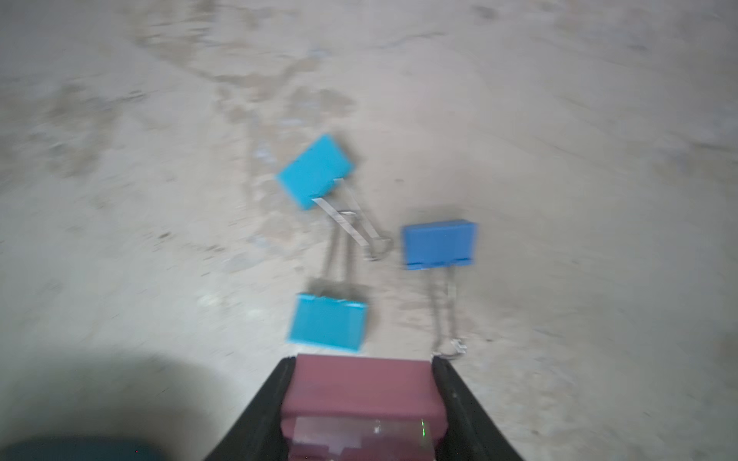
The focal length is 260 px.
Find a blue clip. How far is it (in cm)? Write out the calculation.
Pixel: (439, 244)
Edges: (404, 247), (474, 241)
Apparent size = sqrt((474 - 404)**2 + (247 - 241)**2) = 70 px
True size ~ 5.2 cm
Distance = focal length * true size / apparent size = 260 * 5.2 / 70 = 19.3 cm
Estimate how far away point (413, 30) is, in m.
0.24
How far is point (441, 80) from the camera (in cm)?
23.3
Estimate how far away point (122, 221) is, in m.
0.22
